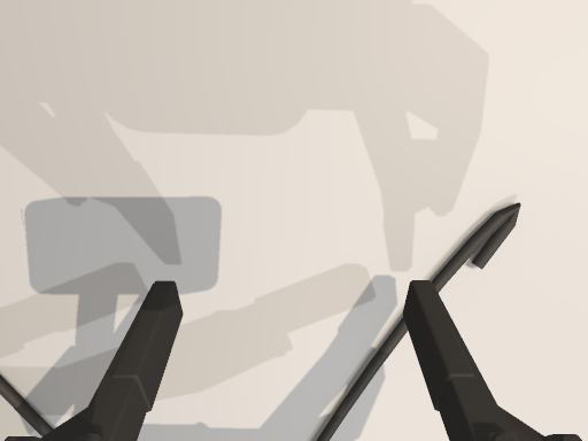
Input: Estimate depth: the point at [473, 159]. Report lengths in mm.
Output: 134 millimeters
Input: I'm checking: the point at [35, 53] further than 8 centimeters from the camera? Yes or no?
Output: yes
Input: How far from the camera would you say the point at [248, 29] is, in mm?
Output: 125 millimeters
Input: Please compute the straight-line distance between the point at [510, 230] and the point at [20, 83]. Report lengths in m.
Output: 0.190 meters
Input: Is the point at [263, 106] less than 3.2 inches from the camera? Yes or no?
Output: no
